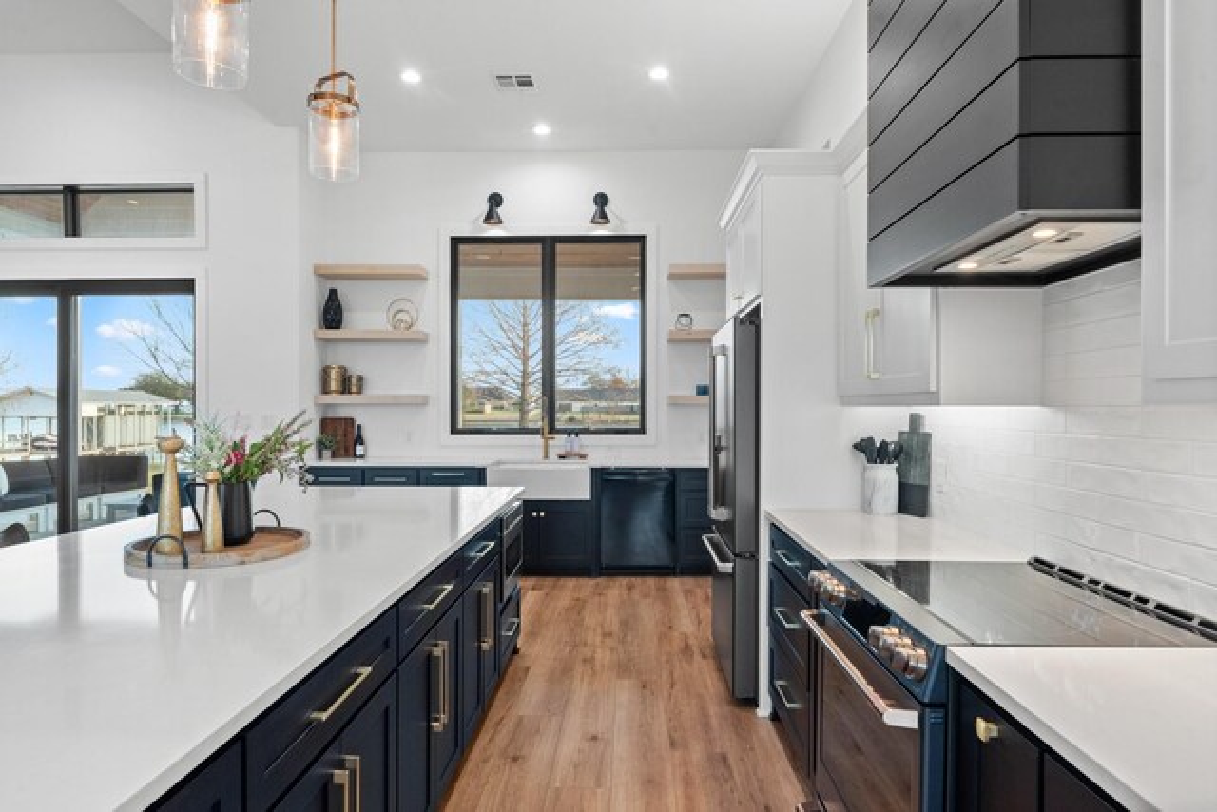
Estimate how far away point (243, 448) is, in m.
1.925
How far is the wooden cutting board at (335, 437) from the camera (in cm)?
563.3
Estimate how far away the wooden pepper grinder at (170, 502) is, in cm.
182.1
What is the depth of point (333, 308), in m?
5.602
